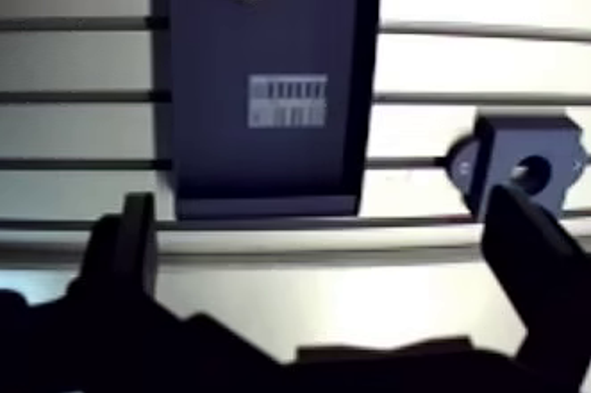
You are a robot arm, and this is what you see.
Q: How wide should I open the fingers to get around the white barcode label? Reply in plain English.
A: It measures about 3.5 cm.
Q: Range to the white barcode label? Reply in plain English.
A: Roughly 44.4 cm.
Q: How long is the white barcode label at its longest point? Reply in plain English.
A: 5.1 cm or so.
